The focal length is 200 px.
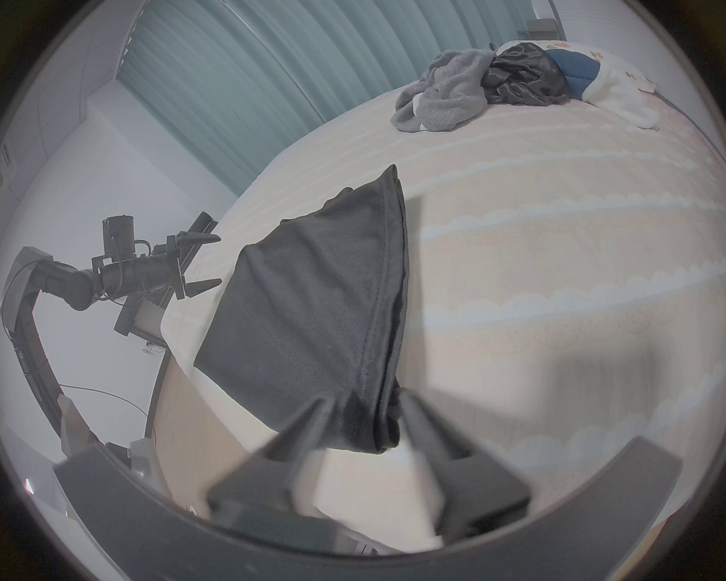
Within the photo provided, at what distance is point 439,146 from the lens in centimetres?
21.5

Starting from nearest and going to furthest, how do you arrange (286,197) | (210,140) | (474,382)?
1. (474,382)
2. (286,197)
3. (210,140)

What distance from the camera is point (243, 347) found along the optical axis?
0.211 metres

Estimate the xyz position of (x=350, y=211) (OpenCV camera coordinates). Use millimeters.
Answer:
(-14, -93, 217)

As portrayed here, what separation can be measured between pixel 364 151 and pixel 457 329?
0.366 m

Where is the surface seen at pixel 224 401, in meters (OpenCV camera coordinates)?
(-0.164, 0.129, 0.183)

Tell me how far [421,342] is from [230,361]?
0.232 metres

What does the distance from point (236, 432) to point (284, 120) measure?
6.539ft

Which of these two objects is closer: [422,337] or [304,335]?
[422,337]

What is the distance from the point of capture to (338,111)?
115.2 cm

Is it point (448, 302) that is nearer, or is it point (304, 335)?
point (448, 302)

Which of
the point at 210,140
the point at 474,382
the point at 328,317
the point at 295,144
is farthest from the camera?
the point at 210,140

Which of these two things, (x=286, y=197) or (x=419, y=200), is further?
(x=286, y=197)

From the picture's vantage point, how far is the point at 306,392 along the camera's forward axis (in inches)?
5.71

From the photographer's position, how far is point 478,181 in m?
0.154

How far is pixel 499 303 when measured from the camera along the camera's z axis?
3.98 inches

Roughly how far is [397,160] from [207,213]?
8.596 feet

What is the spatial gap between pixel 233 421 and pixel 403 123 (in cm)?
51.3

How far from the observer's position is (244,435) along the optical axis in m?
0.148

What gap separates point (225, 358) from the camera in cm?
21.9

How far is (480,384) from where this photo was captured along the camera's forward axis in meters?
0.087

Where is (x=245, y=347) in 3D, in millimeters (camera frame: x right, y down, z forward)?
(-140, 67, 209)

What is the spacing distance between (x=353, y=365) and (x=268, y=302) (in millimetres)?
144
